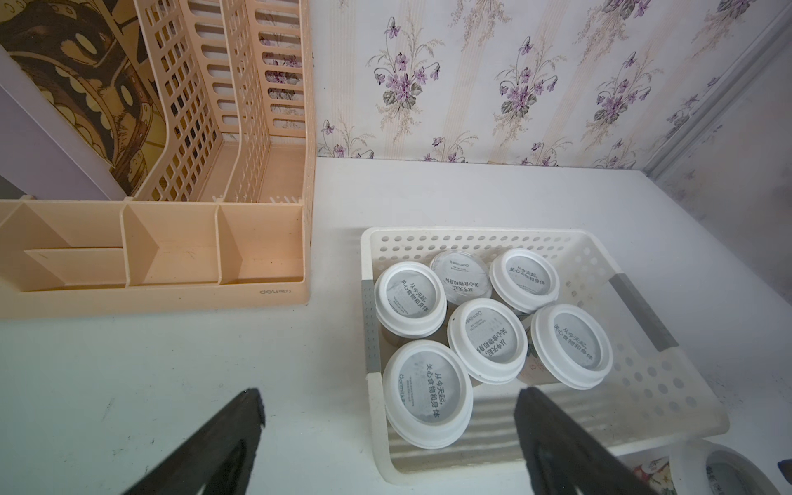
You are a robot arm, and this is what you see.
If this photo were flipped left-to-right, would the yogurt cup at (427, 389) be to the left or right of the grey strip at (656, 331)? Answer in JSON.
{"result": "right"}
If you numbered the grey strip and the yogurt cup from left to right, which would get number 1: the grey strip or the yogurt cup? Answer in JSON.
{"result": "the yogurt cup"}
